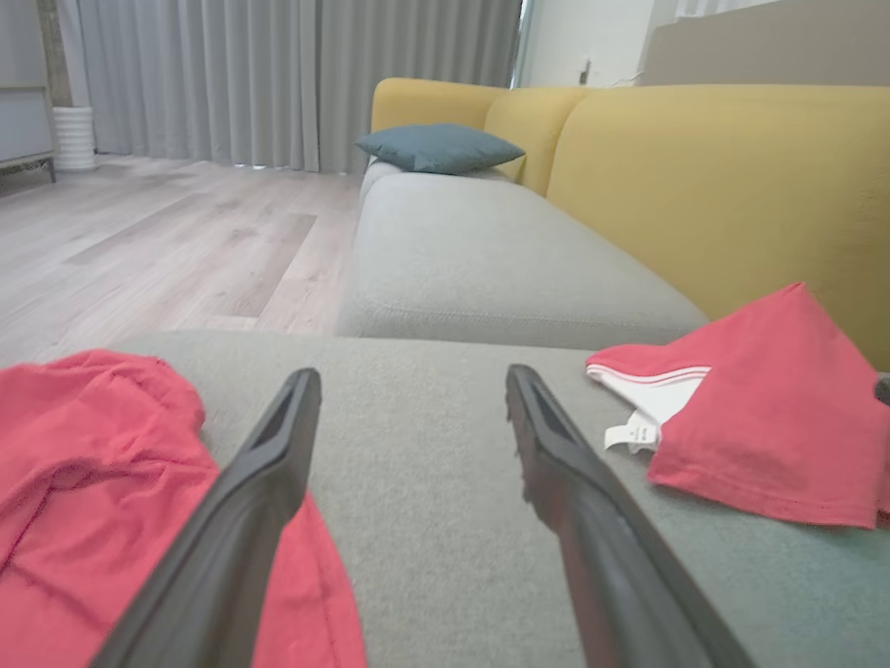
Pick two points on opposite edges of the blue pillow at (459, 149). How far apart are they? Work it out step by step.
Physical size ~ 60.5 cm
Opposite edges: (361, 149), (522, 149)
Size in the image = 522 - 361 = 161 px
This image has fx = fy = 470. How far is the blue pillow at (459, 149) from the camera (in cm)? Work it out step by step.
Distance = focal length * physical size / size in the image = 470 * 60.5 / 161 = 176.6 cm
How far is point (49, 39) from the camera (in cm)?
254.3
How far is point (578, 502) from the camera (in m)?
0.072
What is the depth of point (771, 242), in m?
0.650
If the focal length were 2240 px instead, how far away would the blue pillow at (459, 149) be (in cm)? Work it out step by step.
Distance = focal length * physical size / size in the image = 2240 * 60.5 / 161 = 841.7 cm
